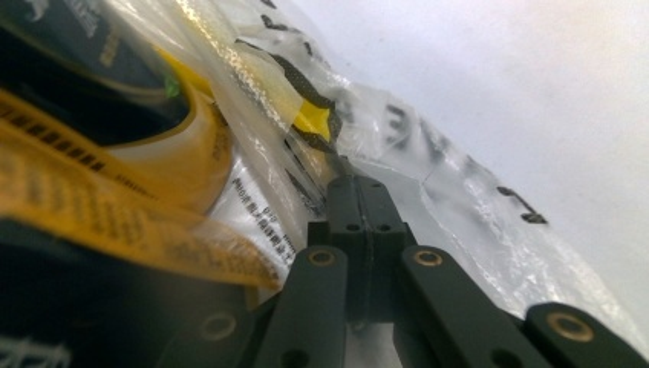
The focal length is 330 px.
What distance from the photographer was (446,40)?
0.461 feet

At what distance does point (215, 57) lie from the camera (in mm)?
121

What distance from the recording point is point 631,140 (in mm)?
112

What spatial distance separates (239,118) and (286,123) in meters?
0.017

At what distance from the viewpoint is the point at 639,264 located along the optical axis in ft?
0.322

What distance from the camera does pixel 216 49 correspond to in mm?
122

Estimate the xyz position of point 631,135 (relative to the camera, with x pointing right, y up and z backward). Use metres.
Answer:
(0.105, 0.016, -0.113)

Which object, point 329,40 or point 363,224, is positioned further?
point 329,40

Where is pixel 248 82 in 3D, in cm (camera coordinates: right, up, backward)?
(-2.7, 3.6, -11.9)

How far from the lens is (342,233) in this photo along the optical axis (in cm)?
7.9

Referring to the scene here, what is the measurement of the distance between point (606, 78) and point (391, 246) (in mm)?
112

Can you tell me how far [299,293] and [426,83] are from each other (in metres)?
0.105

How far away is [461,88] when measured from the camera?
131 millimetres

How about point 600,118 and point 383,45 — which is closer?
point 600,118

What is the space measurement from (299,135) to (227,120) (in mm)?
26

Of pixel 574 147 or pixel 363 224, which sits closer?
pixel 363 224

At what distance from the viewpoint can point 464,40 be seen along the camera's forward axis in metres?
0.139

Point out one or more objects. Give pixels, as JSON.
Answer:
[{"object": "bottle", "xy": [94, 138]}]
